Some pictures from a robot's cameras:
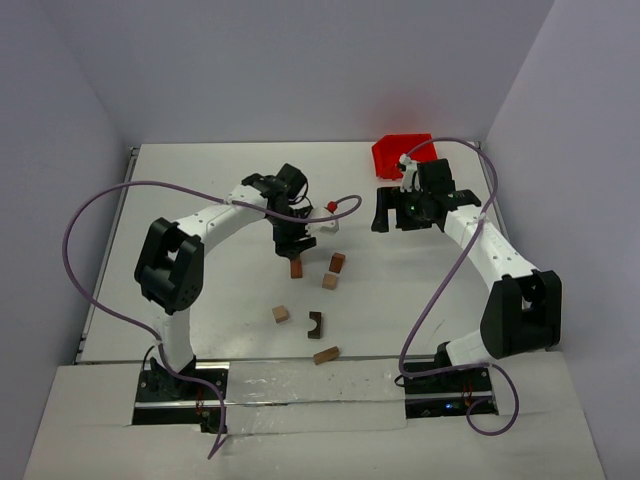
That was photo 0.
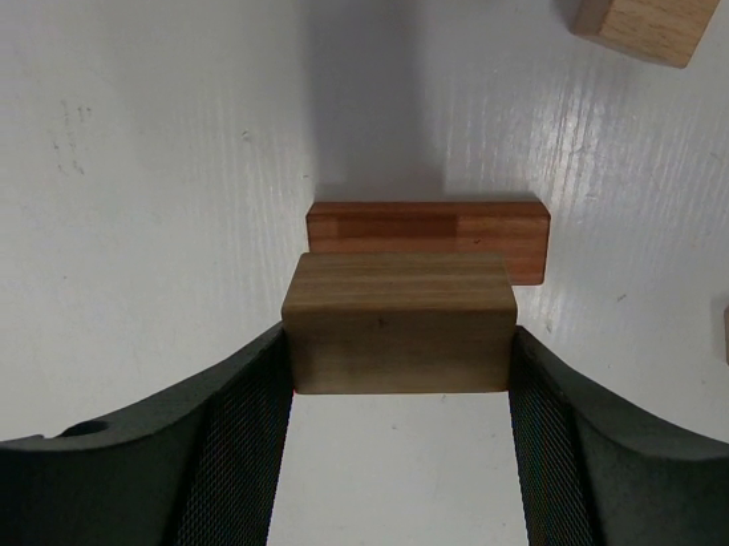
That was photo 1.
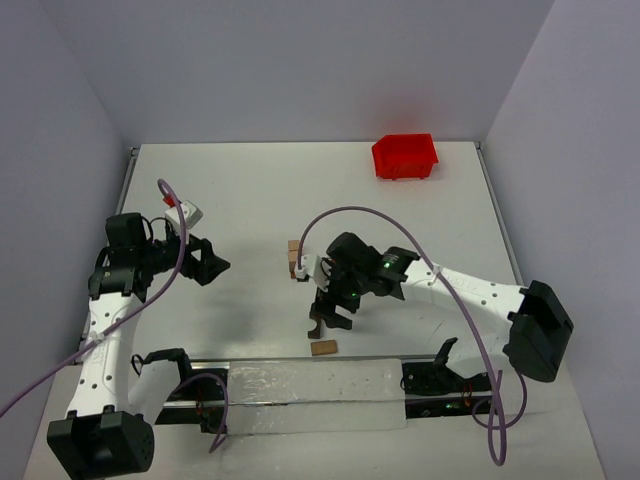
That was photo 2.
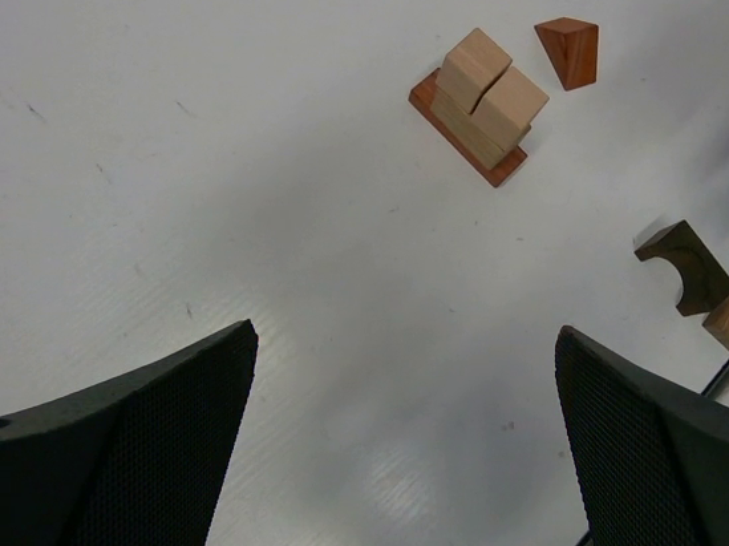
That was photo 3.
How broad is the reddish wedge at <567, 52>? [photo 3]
0.036 m
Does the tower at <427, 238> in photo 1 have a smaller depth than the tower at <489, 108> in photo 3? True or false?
true
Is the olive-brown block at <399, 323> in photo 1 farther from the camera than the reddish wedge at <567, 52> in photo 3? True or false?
false
